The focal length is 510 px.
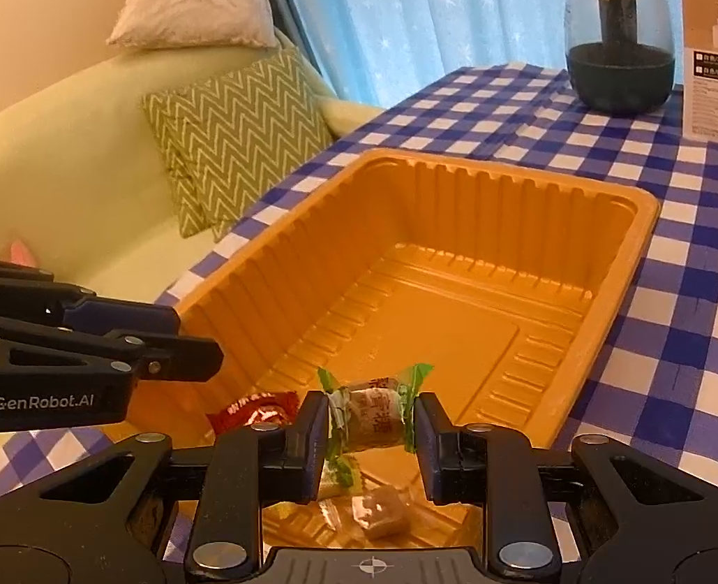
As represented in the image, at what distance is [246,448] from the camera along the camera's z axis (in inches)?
3.41

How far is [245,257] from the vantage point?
12.28 inches

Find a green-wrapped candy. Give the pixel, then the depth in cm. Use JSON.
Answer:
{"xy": [374, 425], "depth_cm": 13.5}

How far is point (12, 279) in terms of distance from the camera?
0.185 metres

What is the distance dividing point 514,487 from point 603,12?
0.557 meters

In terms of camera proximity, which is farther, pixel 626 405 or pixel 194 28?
pixel 194 28

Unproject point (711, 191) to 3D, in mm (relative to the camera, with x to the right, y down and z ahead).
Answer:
(288, -81, 351)

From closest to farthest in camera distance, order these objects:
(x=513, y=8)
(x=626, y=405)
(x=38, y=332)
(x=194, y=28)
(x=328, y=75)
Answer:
(x=38, y=332)
(x=626, y=405)
(x=513, y=8)
(x=194, y=28)
(x=328, y=75)

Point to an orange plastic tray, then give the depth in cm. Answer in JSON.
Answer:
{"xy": [513, 177], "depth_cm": 31.3}

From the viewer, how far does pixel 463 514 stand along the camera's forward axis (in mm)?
220

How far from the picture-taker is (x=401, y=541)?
21.9cm

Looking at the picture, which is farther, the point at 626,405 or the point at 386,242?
the point at 386,242

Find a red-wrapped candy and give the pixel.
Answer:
(252,411)

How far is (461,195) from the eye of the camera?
0.343m

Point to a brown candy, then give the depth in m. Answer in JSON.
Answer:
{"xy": [381, 516], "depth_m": 0.222}

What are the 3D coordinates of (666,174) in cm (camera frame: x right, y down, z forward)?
(26.3, -9.9, 38.4)

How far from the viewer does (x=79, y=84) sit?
110.0 centimetres

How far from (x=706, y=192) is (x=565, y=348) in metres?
0.212

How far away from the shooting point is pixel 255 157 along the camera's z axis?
116.9 cm

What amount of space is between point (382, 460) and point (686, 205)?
0.985ft

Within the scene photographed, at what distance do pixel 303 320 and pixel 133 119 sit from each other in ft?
3.491
